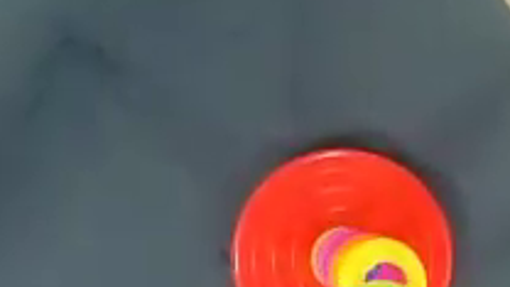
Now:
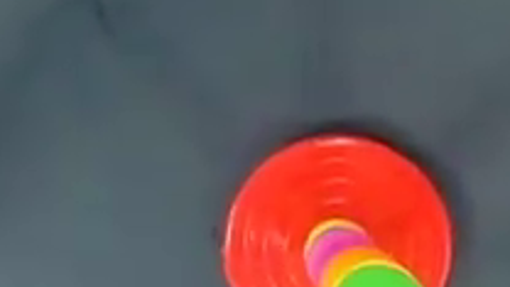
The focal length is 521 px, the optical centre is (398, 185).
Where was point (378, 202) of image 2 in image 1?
[378, 209]
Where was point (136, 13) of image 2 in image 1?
[132, 51]
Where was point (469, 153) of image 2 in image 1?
[459, 157]
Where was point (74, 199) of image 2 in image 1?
[80, 233]
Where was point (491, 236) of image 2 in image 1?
[489, 234]
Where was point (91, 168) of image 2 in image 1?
[96, 201]
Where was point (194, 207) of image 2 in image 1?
[200, 231]
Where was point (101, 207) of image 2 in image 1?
[107, 238]
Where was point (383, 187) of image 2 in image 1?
[381, 194]
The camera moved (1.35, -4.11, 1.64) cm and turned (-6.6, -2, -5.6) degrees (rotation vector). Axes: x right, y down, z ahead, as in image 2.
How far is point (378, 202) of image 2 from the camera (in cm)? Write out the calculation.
Match in image 1: (378, 209)
Lens distortion: small
Corrected for the turn = (378, 209) rotated by (6.6, 2, 5.6) degrees = (397, 148)
Parallax in y = 148 - 202 = -54 px
Pixels from centre = 148 - 185 = -37 px
Depth = (focal length · move down - pixels from centre · move ahead) / parallax = (521 · (-4.11) - (-37) · 1.64) / (-54) = (-2141.31 - (-60.68)) / (-54) = -2080.63 / (-54) = 38.5 cm
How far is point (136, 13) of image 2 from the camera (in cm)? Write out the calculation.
Match in image 1: (132, 51)
Lens distortion: too large to triangulate
Depth ≈ 37.5 cm
